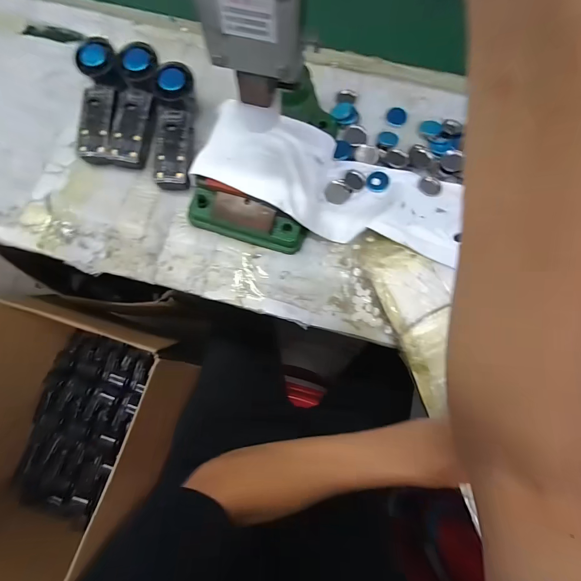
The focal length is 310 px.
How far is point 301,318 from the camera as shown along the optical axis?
394 mm

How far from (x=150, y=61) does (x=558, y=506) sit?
0.590 meters

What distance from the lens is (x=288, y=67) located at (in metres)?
0.243

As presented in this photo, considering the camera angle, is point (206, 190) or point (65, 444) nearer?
point (206, 190)

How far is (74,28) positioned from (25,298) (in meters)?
0.555

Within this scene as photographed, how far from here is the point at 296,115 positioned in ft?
1.402

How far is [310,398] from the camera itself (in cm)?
62.3

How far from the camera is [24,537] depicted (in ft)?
3.095

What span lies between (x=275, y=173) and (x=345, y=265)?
146 mm

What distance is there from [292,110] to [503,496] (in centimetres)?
45.9

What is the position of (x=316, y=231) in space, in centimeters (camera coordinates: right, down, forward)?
(3.3, -7.7, 40.1)

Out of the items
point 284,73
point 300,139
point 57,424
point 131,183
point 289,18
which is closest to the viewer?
point 289,18

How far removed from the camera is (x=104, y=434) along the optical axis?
3.031ft

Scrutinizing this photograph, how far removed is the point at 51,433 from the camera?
3.160 ft

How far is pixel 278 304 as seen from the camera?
0.400 m

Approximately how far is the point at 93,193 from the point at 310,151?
1.010 ft

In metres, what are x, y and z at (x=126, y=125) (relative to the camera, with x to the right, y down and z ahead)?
(-0.226, -0.227, 0.426)

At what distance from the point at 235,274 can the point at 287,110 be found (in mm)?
238

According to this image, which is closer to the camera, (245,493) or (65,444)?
(245,493)

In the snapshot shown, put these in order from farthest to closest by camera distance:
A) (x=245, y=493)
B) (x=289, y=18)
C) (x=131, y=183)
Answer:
(x=131, y=183)
(x=245, y=493)
(x=289, y=18)

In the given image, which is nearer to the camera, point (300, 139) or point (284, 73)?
point (284, 73)

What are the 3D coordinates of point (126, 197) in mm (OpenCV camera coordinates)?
(-226, -128, 425)

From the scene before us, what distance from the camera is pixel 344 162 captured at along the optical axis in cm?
43.2
